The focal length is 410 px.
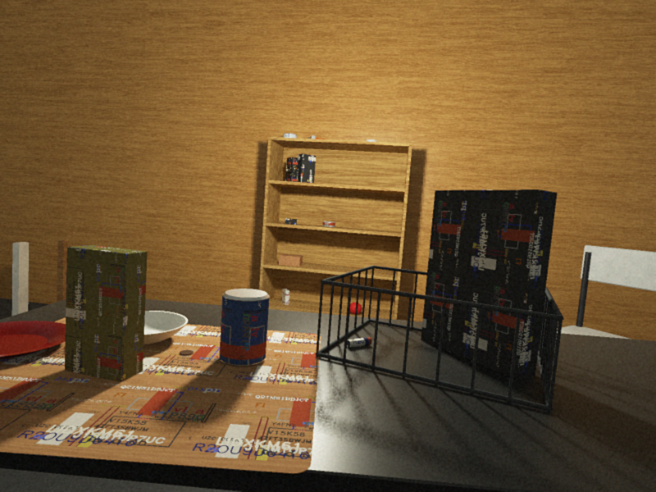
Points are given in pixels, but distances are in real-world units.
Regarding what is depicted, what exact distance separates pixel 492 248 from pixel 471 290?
8.7 centimetres

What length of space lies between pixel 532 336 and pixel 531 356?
0.113 feet

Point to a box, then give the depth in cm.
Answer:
[489,269], 70.6 cm

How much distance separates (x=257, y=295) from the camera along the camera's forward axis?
0.64m

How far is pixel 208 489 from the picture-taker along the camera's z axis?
1308mm

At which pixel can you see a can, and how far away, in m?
(243, 327), 0.621 m

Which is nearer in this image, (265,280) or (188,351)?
(188,351)

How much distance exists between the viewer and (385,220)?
2.73m

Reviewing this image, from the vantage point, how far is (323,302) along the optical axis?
2.84m

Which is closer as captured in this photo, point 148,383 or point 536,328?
point 148,383

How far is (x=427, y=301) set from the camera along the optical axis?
2.708 ft

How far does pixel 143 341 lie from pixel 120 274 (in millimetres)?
110

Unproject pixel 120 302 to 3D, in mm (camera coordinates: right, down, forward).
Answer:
(-275, 75, 540)

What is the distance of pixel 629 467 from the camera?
0.44 meters

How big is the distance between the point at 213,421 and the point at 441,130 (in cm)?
260.9

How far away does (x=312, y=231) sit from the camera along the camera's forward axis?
2.82 m

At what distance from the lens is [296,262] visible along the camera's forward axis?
8.633 feet

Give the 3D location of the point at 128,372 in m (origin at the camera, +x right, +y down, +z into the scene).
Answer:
(-0.275, 0.174, 0.559)

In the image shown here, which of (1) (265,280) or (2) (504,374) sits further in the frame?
(1) (265,280)
